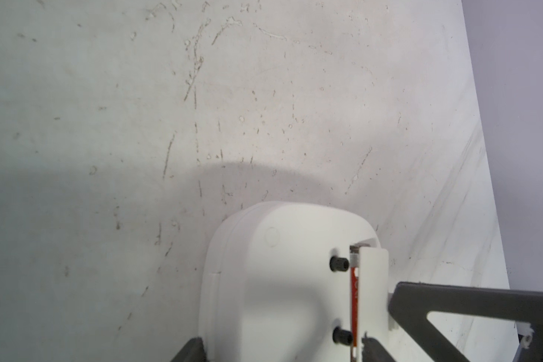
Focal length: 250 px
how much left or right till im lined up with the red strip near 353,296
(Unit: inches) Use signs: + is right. +1.3
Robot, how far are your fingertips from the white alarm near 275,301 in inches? 0.8
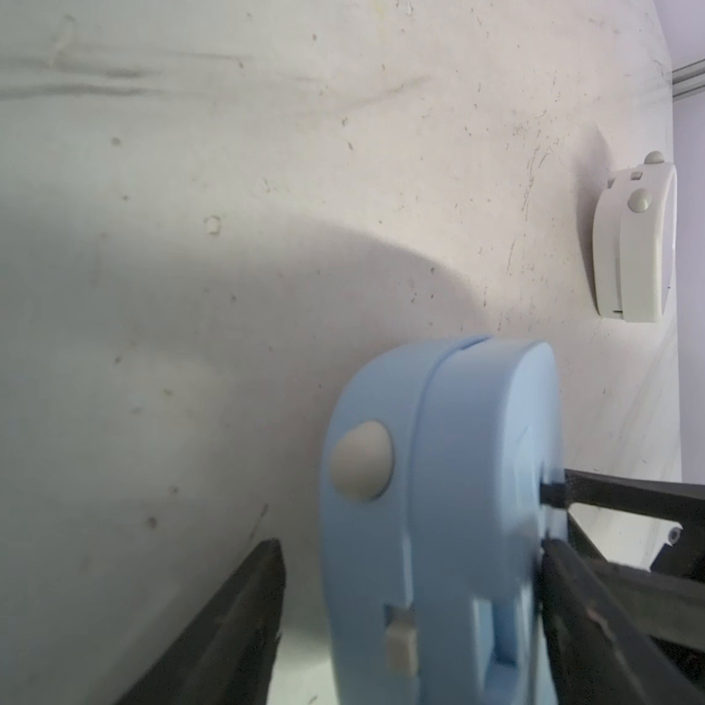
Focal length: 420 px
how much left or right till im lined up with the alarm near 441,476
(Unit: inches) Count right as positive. +0.2
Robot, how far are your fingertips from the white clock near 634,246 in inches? 9.1
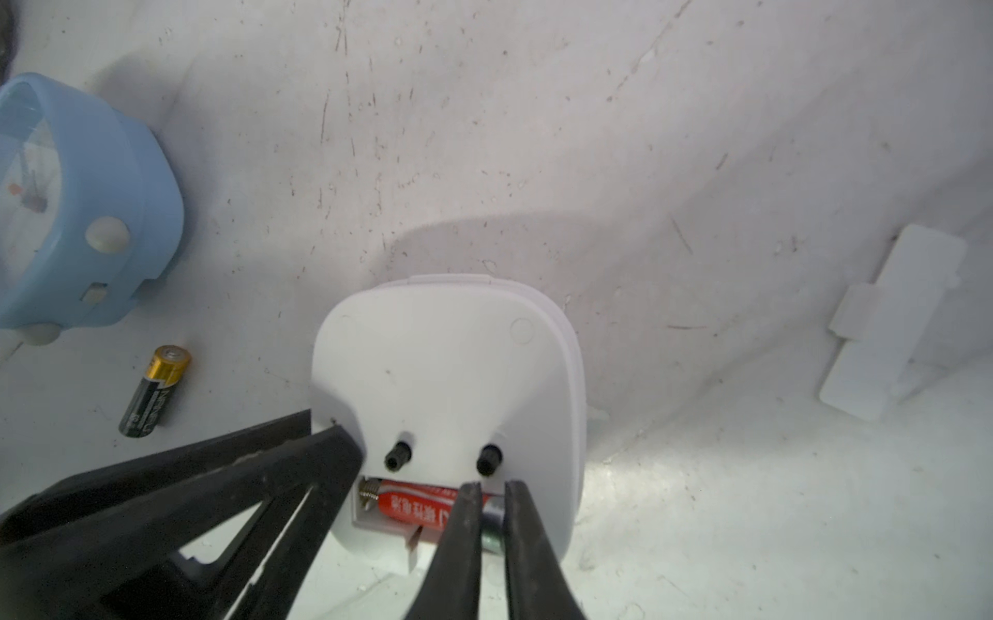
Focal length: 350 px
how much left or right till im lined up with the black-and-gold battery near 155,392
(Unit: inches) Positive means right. -6.7
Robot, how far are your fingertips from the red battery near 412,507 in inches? 1.2
